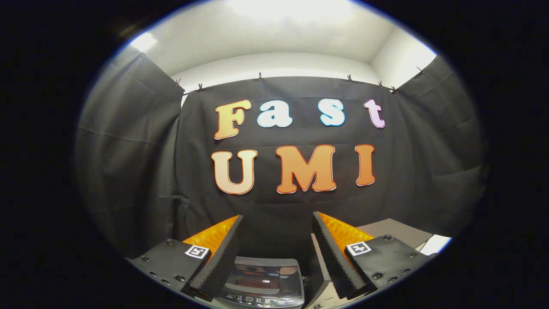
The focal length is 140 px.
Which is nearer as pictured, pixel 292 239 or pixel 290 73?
pixel 292 239

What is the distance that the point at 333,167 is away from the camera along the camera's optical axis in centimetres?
82.4

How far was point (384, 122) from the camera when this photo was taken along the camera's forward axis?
2.800 feet

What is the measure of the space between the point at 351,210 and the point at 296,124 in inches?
29.42

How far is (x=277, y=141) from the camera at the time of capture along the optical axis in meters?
0.876

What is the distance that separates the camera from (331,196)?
80.0 cm

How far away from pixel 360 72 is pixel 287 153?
1740 mm

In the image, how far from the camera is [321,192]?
809 millimetres

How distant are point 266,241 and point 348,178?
72.2cm

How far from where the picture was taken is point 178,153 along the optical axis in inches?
32.98

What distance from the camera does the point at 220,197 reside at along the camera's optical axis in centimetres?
87.0

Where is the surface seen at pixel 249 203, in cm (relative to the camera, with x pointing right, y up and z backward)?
(-18.8, -31.3, -84.3)

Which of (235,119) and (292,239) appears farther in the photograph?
(235,119)

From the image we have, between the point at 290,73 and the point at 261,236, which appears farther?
the point at 290,73

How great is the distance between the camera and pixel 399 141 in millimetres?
809

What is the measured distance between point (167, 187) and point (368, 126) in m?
1.499

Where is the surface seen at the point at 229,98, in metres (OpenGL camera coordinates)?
(-0.401, 0.568, -0.986)
